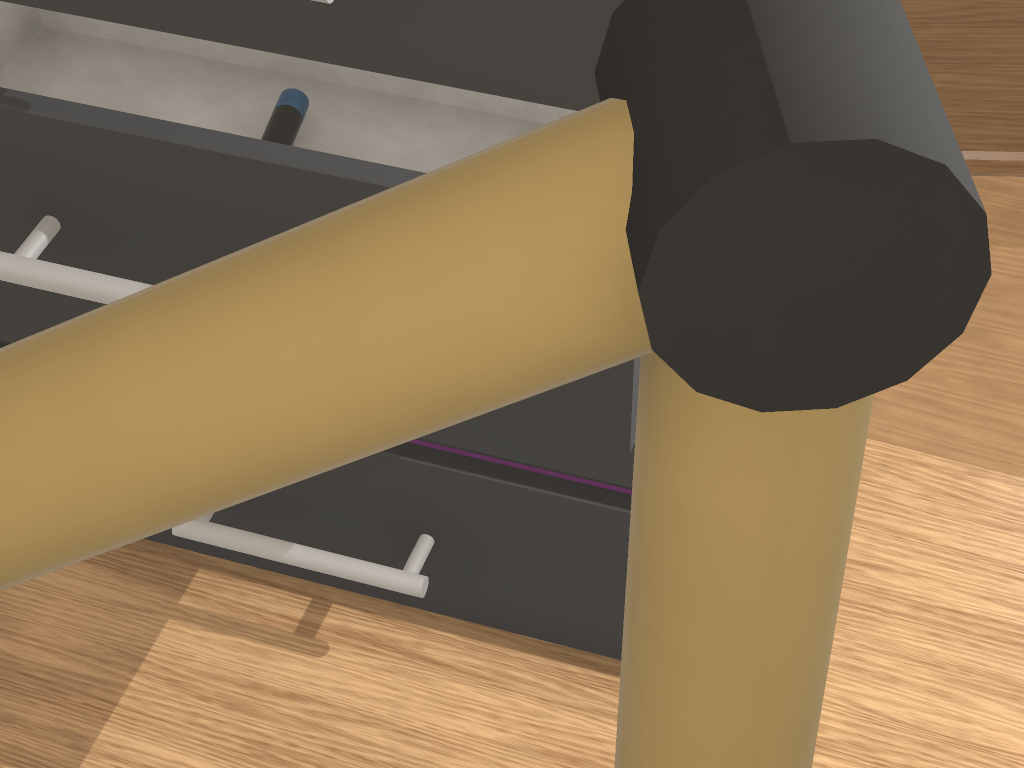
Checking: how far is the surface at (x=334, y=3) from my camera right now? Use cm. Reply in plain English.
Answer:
The distance from the camera to the surface at (x=334, y=3) is 77.8cm.
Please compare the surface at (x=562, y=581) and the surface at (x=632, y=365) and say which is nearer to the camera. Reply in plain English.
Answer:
From the camera's viewpoint, the closer of the surface at (x=562, y=581) and the surface at (x=632, y=365) is the surface at (x=632, y=365).
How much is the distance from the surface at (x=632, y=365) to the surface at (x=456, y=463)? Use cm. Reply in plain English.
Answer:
Measured in 3D, the distance from the surface at (x=632, y=365) to the surface at (x=456, y=463) is 24.2cm.
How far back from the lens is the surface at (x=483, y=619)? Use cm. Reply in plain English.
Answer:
Looking through the camera, the surface at (x=483, y=619) is about 107.7cm away.
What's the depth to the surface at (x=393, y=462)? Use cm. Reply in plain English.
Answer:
The z-distance from the camera to the surface at (x=393, y=462) is 102.1cm.
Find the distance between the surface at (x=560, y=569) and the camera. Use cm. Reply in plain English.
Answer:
The distance between the lens and the surface at (x=560, y=569) is 103.2cm.
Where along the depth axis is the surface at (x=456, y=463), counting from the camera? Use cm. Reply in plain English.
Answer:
Relative to the camera, the surface at (x=456, y=463) sits at a depth of 101.3cm.
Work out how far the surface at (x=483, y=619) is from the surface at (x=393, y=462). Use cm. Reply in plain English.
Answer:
The segment joining the surface at (x=483, y=619) and the surface at (x=393, y=462) has a length of 10.8cm.
